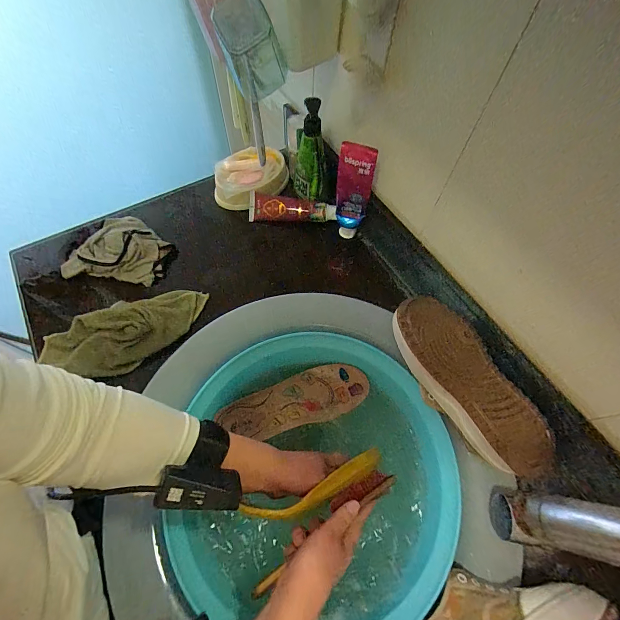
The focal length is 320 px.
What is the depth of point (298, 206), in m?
0.561
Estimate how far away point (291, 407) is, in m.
0.449
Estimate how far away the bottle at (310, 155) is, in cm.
52.2
